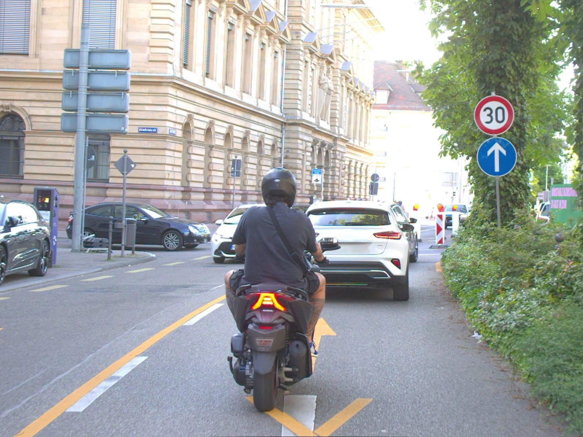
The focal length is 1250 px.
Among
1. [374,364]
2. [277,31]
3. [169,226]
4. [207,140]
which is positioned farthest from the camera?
[277,31]

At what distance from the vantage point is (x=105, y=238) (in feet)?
109

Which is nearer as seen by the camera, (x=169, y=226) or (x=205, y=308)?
(x=205, y=308)

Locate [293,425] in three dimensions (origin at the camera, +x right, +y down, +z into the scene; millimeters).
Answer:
(17, 1382, 8402)

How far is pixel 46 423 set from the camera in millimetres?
8278

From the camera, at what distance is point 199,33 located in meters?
49.4

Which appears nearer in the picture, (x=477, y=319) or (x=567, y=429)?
(x=567, y=429)

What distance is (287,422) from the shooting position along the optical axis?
8516mm

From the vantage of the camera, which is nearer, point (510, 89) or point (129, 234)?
point (510, 89)

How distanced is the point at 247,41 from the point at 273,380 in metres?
48.9

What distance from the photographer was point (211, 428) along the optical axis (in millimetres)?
8293

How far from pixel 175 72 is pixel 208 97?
397 centimetres

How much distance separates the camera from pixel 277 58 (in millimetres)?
62976

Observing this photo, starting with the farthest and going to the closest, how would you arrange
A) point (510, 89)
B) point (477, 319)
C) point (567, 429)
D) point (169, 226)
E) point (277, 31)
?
point (277, 31)
point (169, 226)
point (510, 89)
point (477, 319)
point (567, 429)

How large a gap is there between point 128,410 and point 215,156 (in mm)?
44174

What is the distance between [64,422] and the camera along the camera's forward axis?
27.4 ft

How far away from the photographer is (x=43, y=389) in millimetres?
9862

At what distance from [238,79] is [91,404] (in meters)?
47.6

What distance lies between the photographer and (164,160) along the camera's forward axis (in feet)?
151

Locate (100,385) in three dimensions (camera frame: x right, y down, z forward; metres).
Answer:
(-1.55, 1.35, 10.14)

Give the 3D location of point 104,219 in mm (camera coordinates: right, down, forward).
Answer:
(-5574, 12, 37347)

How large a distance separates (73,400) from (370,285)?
8907mm

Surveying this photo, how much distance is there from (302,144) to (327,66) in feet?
29.1
